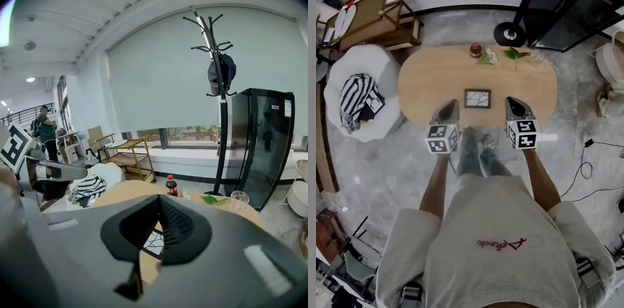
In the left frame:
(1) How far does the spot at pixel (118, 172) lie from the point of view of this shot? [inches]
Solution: about 40 inches
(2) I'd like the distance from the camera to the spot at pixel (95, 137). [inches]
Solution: about 72 inches
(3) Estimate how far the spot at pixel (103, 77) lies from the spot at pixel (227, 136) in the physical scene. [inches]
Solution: about 85 inches
